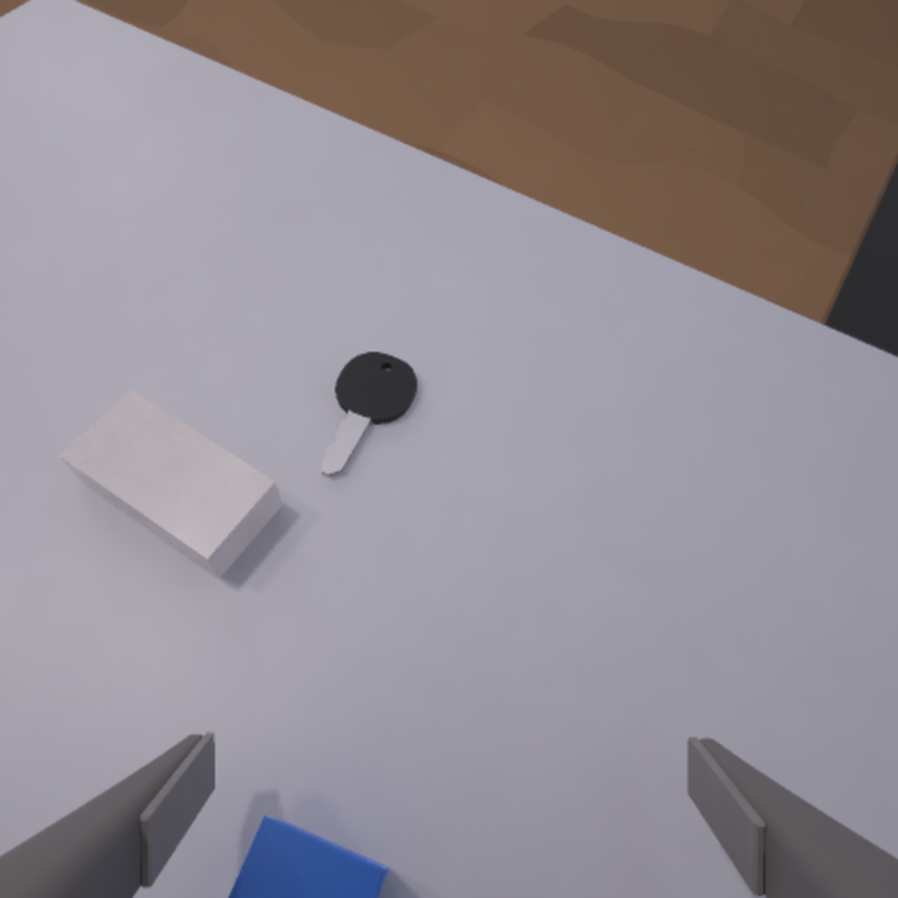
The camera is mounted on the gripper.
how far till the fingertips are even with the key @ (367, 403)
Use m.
0.079
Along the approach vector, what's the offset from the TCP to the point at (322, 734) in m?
0.027
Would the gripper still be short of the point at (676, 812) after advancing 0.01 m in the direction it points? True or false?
true
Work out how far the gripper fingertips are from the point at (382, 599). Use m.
0.057
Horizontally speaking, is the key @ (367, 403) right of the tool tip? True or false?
false
